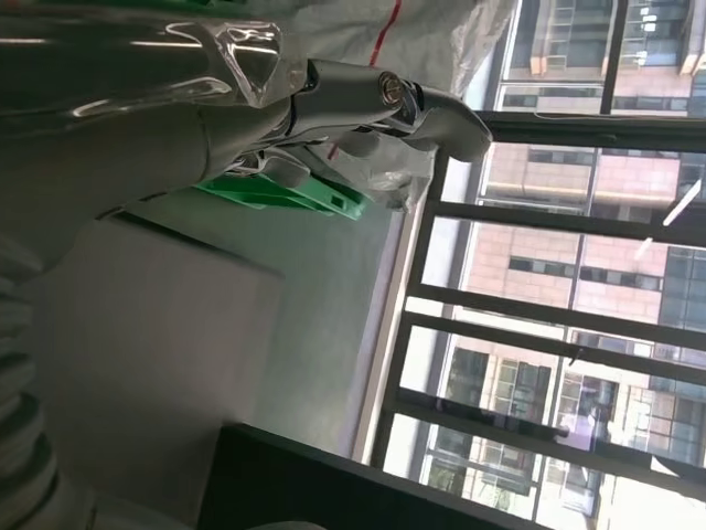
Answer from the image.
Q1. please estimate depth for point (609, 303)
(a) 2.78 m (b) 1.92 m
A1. (b) 1.92 m

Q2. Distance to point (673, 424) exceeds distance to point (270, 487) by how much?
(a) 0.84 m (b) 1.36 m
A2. (b) 1.36 m

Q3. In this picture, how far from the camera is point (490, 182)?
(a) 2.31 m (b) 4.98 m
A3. (a) 2.31 m

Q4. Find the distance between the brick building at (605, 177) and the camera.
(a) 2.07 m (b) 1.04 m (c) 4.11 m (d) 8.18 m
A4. (a) 2.07 m

